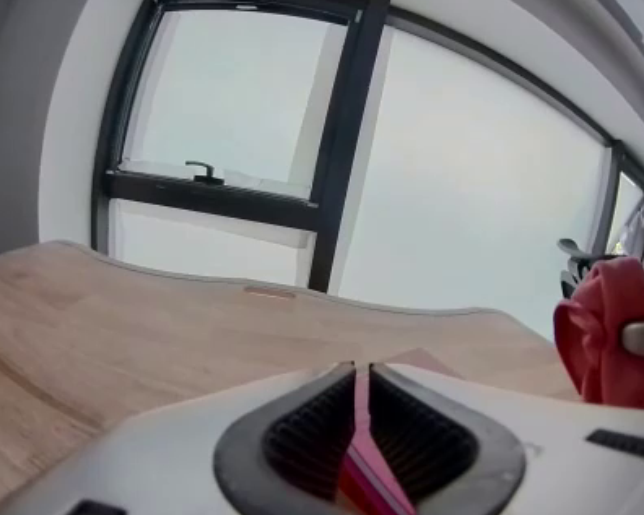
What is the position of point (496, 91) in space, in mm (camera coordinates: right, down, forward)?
(763, -754, 789)

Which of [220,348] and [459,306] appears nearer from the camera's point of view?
[220,348]

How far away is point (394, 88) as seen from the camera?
810mm

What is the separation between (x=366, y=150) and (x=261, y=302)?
27.00 inches

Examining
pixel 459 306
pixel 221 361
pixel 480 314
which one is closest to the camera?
pixel 221 361

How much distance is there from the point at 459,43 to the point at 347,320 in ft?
3.761

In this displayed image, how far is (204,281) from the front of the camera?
1.815 ft

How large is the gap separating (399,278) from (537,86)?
1.152 metres

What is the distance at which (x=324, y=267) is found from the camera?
2.890ft

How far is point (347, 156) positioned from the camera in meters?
0.784

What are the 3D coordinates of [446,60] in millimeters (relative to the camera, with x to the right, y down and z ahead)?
(496, -838, 766)

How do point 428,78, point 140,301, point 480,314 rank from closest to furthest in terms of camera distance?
1. point 140,301
2. point 480,314
3. point 428,78

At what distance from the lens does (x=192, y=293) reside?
1.606 feet

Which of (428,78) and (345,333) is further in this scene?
(428,78)

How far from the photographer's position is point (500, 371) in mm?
351

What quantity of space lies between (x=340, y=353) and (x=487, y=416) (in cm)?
34.5

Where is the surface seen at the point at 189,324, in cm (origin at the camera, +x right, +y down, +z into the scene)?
(-21.9, 11.0, 38.7)

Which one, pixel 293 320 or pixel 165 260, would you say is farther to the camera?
pixel 165 260

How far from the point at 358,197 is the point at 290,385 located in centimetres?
88.6

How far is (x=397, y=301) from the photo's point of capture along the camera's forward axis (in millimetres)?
1022

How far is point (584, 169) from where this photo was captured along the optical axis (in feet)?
2.835

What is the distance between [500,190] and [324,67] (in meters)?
0.915

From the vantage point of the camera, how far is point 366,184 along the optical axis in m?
0.905
